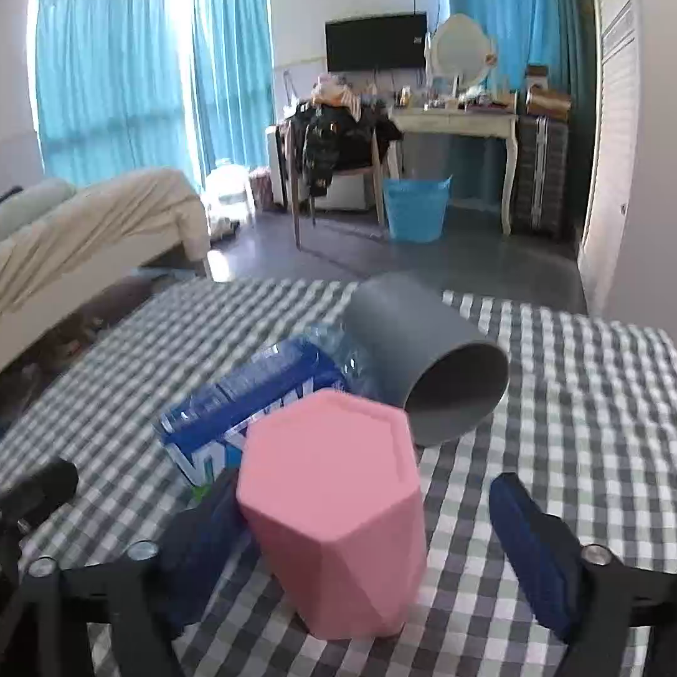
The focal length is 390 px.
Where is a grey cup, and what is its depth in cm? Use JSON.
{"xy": [433, 360], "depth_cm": 17.6}
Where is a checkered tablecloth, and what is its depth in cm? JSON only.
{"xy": [588, 403], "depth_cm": 23.3}
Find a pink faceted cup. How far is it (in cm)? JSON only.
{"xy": [336, 515], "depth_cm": 8.4}
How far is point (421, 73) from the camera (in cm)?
195.2
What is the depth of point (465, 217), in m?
2.241
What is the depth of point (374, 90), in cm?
213.7
